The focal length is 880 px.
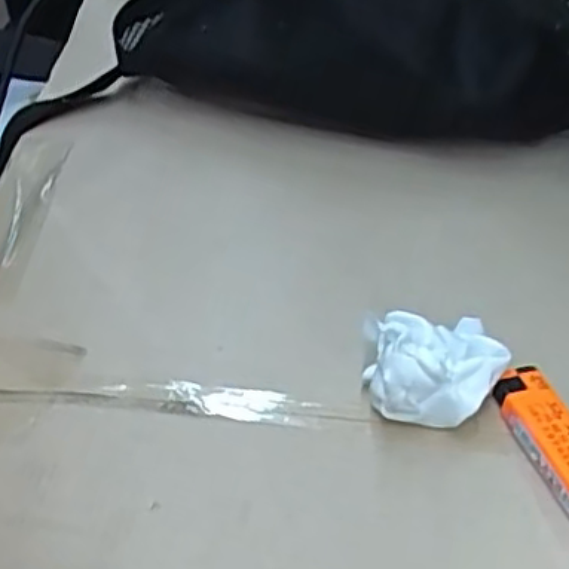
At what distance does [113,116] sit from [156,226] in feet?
0.320

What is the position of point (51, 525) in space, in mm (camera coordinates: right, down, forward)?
(-86, 88, 318)

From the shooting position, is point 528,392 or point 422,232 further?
point 422,232

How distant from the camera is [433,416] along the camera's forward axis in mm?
348

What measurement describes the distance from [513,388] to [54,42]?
2.065ft

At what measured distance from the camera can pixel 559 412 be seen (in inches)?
13.68

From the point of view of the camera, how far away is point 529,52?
453 mm

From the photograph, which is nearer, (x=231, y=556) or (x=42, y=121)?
(x=231, y=556)

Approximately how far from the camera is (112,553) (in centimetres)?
31.2

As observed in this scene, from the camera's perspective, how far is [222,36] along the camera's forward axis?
0.492 metres

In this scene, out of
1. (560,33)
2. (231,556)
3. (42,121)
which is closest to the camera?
(231,556)

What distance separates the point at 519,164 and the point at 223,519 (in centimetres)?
29.0

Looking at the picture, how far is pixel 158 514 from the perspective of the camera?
32.2cm

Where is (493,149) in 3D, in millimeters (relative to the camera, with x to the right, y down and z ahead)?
(120, -78, 513)

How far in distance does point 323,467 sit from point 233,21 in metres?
0.269

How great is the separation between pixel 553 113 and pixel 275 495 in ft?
0.937

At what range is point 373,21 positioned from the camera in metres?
0.466

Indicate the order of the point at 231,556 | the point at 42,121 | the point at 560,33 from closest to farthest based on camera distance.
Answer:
the point at 231,556 < the point at 560,33 < the point at 42,121

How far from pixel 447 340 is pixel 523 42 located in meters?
0.175

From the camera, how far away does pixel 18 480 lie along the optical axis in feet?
1.086

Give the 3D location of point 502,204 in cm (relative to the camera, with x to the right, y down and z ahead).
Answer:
(12.0, -4.4, 49.0)

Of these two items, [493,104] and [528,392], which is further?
[493,104]

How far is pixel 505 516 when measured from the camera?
1.059 feet
